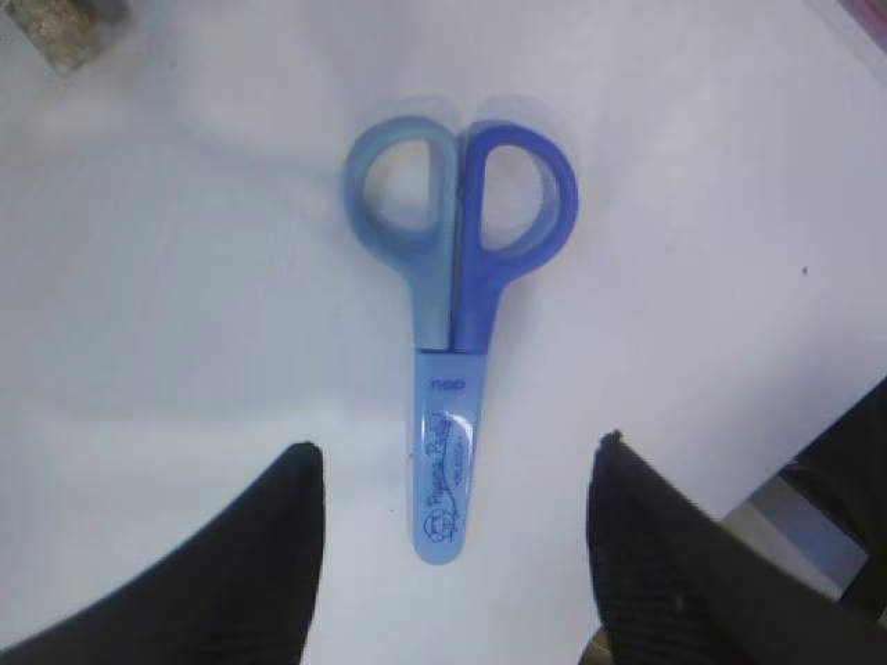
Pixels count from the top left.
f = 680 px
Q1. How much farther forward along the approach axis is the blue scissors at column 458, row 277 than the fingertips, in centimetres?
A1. 5.1 cm

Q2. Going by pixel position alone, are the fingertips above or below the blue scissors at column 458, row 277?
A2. below

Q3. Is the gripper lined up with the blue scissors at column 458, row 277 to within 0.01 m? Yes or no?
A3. no

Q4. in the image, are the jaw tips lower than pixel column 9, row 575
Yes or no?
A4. no

